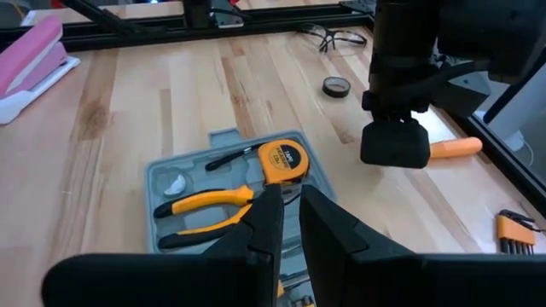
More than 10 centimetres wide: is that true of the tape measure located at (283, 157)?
No

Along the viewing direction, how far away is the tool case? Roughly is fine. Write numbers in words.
Thirty-four centimetres

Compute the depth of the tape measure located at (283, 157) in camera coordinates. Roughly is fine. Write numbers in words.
Thirty-four centimetres

